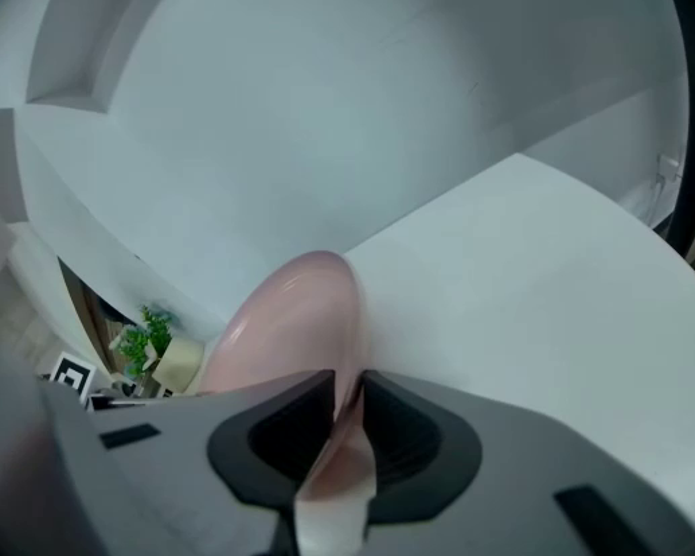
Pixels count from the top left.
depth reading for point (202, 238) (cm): 32.9
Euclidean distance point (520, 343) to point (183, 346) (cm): 53.9
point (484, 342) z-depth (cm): 9.2
